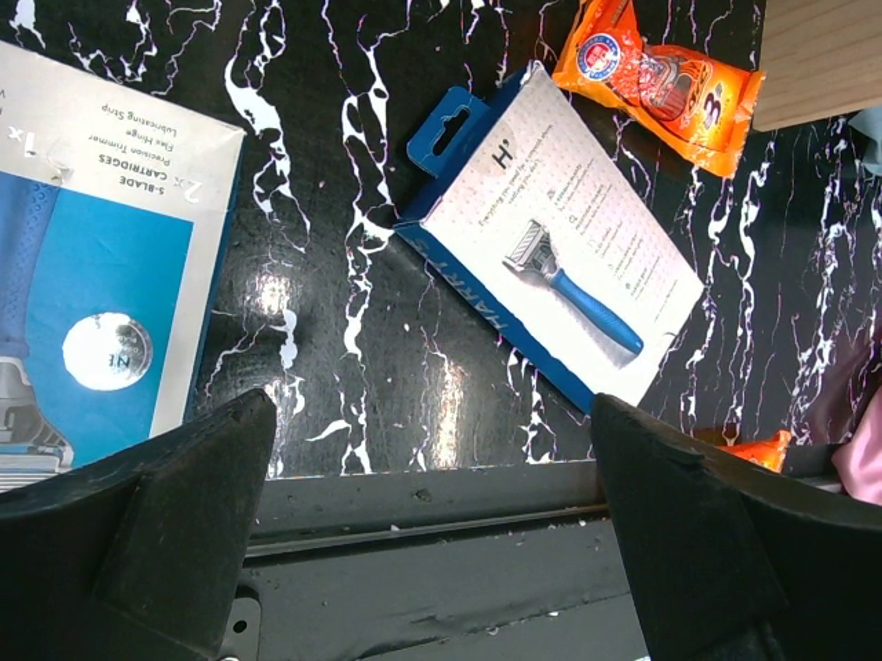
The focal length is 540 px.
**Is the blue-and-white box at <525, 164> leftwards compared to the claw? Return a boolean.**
false

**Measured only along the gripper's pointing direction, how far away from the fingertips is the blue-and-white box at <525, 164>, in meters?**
approximately 0.166 meters

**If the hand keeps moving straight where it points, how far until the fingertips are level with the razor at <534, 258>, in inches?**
approximately 5.3 inches

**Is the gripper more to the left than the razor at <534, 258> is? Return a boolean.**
true

